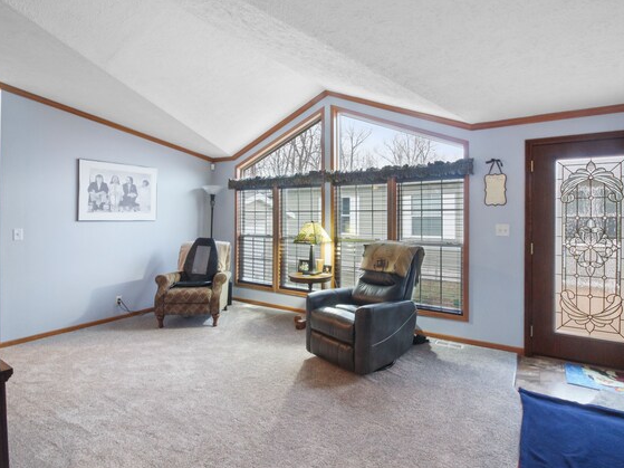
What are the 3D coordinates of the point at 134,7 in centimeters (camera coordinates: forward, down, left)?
(285, -167, 130)

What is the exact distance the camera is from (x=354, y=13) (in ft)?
7.60

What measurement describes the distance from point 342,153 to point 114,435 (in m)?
3.74

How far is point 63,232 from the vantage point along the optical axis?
4378 mm

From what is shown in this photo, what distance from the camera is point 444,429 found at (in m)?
2.30

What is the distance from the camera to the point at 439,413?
2.49 meters

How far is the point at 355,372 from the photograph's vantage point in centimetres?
307

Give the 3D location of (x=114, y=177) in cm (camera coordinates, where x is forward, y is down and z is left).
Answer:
(482, -70, 244)

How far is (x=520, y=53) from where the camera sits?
2.38m

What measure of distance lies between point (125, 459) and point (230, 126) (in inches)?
155

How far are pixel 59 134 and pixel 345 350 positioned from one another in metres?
3.87

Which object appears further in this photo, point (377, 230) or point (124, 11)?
point (377, 230)

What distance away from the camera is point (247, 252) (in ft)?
19.2

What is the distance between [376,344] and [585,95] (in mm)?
2596

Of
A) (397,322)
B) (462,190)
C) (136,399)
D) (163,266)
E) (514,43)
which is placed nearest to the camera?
(514,43)

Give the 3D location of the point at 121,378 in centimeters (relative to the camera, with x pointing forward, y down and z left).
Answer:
(313, 116, 153)

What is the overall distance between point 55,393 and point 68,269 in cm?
195

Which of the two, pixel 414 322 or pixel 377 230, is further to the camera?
pixel 377 230

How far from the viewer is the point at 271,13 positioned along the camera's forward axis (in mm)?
2598

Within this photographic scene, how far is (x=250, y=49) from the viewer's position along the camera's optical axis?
3.66m

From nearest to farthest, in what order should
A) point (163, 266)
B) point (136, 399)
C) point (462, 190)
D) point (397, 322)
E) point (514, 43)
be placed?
point (514, 43) → point (136, 399) → point (397, 322) → point (462, 190) → point (163, 266)

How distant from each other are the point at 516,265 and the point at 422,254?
89cm
